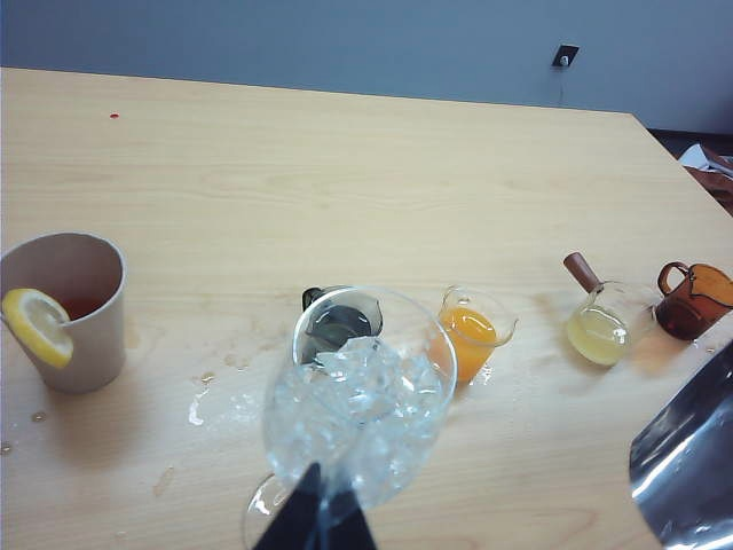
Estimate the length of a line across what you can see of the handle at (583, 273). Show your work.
Real span ≈ 4.1 cm
Edge pixels: (569, 255), (595, 288)
Span in pixels = √((595 - 569)² + (288 - 255)²) = 42 px
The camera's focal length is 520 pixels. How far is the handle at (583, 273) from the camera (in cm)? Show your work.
Distance from the camera = focal length · real span / span in pixels = 520 · 4.1 / 42 = 50.8 cm
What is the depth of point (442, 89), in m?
2.132
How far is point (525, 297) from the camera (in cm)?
53.7
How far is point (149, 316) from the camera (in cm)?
41.7
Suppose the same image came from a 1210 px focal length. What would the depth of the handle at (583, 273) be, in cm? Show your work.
Distance from the camera = focal length · real span / span in pixels = 1210 · 4.1 / 42 = 118.1 cm
